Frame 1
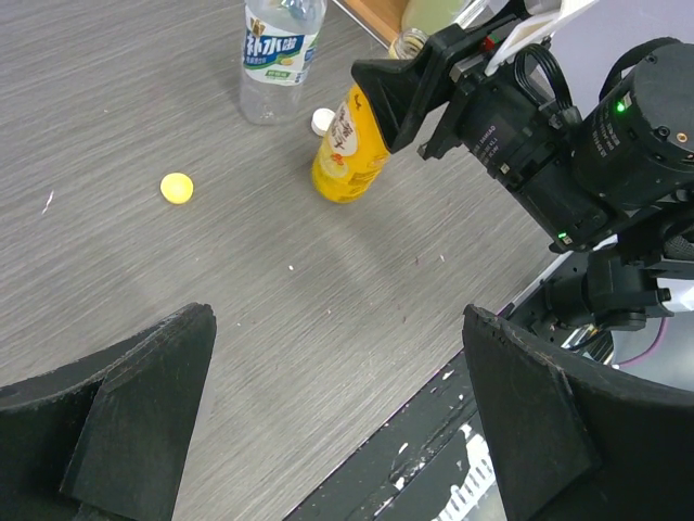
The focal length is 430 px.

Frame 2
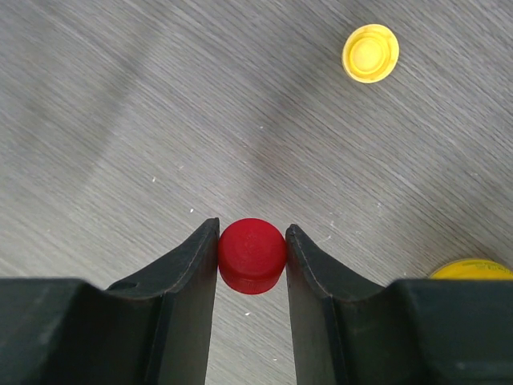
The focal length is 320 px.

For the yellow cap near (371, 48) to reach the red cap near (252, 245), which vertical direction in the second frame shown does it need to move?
down

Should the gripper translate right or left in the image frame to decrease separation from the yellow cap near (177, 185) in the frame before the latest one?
left

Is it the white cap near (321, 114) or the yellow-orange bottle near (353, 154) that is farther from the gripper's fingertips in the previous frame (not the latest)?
white cap

